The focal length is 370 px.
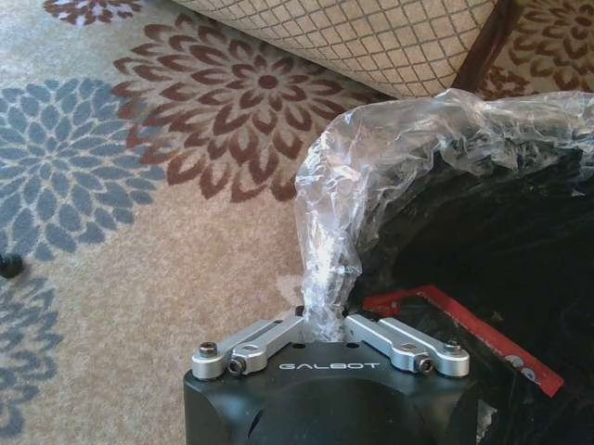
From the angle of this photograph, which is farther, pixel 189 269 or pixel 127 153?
pixel 127 153

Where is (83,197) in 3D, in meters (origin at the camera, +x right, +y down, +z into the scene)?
(-0.330, -0.045, 0.558)

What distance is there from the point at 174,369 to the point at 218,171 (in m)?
0.308

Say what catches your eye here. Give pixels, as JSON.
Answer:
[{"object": "bag", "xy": [371, 167]}]

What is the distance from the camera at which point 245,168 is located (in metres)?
0.609

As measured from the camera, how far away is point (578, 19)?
912 millimetres

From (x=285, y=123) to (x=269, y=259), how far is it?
269mm

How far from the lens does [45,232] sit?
1.725 feet

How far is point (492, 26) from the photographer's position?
503mm

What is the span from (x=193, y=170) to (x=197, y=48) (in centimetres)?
31.0

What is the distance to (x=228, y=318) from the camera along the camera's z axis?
48.8cm

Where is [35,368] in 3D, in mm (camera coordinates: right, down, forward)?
(-319, 172, 439)

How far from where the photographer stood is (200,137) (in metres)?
0.633

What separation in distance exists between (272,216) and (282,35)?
324mm

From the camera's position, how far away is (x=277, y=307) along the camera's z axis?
501mm

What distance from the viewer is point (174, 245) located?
1.749 ft

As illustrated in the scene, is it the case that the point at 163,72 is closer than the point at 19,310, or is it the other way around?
the point at 19,310

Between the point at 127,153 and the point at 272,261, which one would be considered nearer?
the point at 272,261
